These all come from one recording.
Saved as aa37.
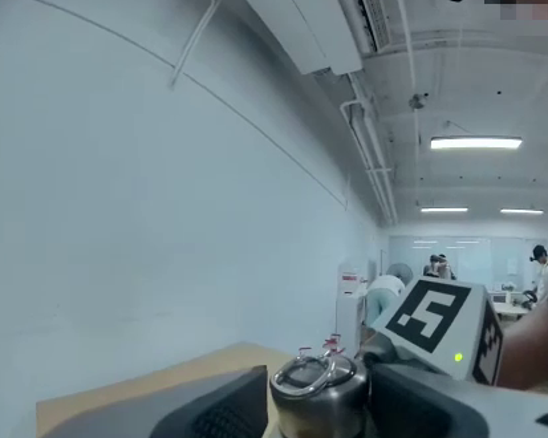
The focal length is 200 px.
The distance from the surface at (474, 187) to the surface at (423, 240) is 2.0 m.
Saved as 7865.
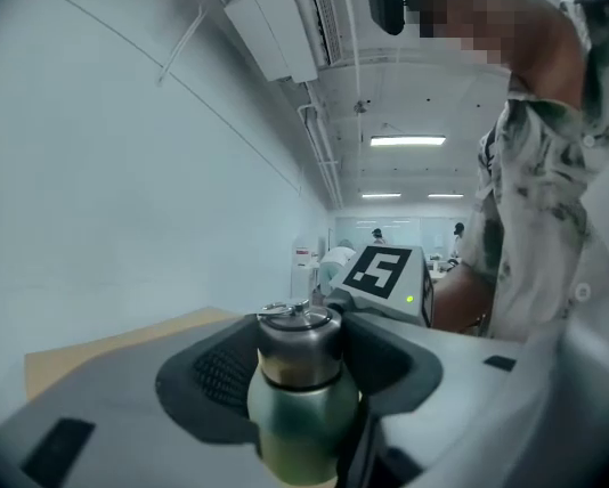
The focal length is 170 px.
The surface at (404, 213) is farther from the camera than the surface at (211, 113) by 4.5 m.
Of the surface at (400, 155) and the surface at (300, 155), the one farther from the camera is the surface at (400, 155).
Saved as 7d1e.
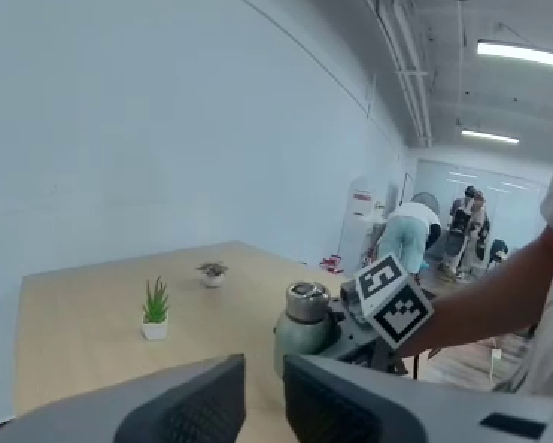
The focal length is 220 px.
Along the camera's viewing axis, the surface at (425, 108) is 3.1 m out.
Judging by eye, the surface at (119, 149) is 0.7 m from the camera.
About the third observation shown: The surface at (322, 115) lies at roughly 1.8 m from the camera.
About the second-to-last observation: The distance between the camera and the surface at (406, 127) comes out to 2.8 m.
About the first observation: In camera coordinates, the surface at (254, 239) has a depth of 1.3 m.
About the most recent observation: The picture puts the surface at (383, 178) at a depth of 3.7 m.
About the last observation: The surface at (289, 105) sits 1.5 m from the camera.
